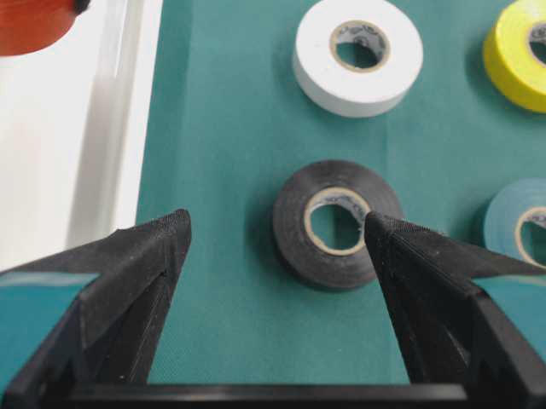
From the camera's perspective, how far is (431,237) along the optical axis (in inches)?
5.08

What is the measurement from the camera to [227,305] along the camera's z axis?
279 mm

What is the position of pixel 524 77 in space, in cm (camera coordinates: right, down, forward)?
(15.6, -7.4, 32.4)

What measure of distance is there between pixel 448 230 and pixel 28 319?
25.8 cm

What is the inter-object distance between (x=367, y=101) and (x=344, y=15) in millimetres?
58

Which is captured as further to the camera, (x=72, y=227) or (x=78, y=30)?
(x=78, y=30)

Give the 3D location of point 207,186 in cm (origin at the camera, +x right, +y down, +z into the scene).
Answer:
(-3.1, -0.8, 30.0)

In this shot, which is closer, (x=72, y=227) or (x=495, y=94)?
(x=72, y=227)

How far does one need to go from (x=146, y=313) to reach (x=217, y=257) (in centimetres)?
15.1

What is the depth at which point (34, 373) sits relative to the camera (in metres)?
0.088

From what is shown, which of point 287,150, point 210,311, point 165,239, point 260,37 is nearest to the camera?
point 165,239

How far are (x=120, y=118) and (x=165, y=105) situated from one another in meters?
0.027

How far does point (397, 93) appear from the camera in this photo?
12.21 inches

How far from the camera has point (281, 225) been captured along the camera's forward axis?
0.913ft

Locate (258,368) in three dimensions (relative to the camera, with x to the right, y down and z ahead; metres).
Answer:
(-0.003, 0.083, 0.270)

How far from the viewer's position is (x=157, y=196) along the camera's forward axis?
29.4cm

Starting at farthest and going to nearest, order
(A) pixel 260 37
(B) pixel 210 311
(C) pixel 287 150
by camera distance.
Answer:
(A) pixel 260 37, (C) pixel 287 150, (B) pixel 210 311

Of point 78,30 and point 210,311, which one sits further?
point 78,30

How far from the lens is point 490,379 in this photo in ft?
0.287

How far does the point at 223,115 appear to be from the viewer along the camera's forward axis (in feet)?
1.034

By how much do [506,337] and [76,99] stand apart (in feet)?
0.907

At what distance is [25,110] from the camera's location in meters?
0.300

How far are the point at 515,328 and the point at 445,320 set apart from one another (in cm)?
2.4
